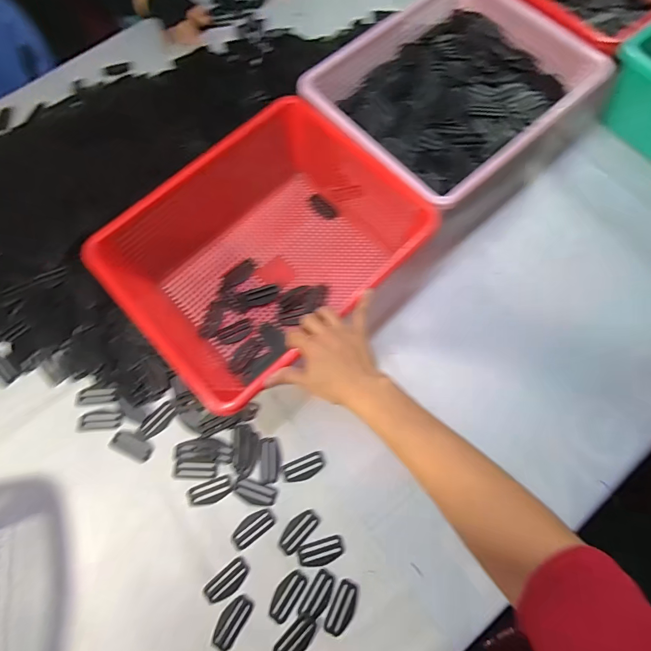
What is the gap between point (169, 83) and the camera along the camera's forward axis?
2.512 feet

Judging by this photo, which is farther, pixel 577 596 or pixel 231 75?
pixel 231 75

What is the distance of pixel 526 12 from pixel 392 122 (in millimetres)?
311

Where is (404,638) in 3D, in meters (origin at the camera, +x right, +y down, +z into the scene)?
(0.095, 0.376, 0.438)

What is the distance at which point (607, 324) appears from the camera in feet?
1.821

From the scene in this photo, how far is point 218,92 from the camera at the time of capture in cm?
73.9

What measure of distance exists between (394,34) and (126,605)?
0.953m

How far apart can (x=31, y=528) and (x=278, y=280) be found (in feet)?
1.595

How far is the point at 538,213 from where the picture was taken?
611 mm

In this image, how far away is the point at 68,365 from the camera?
0.566m

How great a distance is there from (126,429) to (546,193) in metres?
0.764

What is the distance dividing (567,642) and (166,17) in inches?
47.17

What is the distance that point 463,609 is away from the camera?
44.0 centimetres

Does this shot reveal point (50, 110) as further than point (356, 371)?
Yes

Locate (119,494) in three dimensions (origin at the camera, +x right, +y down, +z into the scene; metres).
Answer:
(-0.285, 0.234, 0.506)

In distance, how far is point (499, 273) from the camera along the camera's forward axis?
606mm

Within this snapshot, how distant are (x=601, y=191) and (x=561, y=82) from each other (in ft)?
0.631

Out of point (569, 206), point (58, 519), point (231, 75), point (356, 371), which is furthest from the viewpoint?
point (231, 75)

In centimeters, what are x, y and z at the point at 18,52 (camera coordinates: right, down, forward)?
(-92.7, -82.4, 110.0)

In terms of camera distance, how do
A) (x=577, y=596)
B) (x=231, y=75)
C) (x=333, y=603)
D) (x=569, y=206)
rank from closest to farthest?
1. (x=577, y=596)
2. (x=333, y=603)
3. (x=569, y=206)
4. (x=231, y=75)

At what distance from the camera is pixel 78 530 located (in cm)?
49.8

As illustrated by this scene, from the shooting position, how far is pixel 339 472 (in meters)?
0.503
